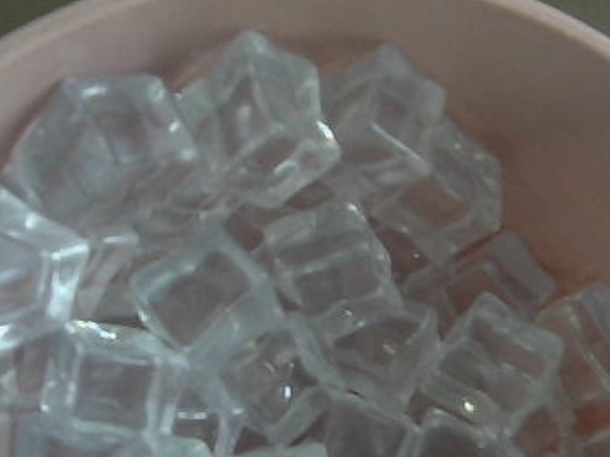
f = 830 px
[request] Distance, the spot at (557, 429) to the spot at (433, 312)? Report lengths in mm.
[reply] ~44mm.
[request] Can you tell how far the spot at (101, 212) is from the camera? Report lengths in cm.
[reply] ~15.7cm.
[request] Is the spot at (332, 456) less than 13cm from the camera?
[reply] No.
